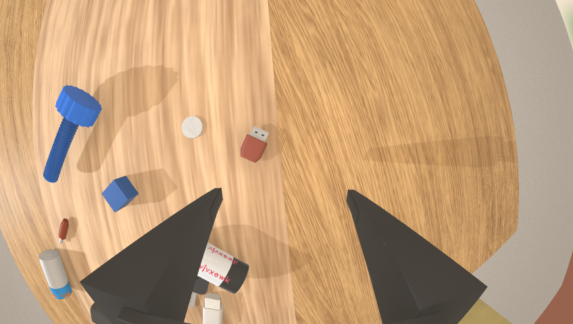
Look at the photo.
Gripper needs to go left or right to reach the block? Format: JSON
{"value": "left"}
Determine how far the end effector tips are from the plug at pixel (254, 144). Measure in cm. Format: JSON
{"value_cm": 6.5}
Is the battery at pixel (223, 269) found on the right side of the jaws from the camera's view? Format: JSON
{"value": false}
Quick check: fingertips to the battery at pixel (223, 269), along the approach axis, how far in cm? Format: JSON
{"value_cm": 0.6}
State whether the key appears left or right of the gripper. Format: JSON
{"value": "left"}
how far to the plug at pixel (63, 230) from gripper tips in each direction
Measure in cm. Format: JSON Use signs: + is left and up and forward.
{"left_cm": 26.2, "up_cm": -6.7, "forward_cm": 0.6}
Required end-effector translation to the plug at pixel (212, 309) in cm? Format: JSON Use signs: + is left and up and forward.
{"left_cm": 7.8, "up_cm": -14.9, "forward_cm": 0.3}
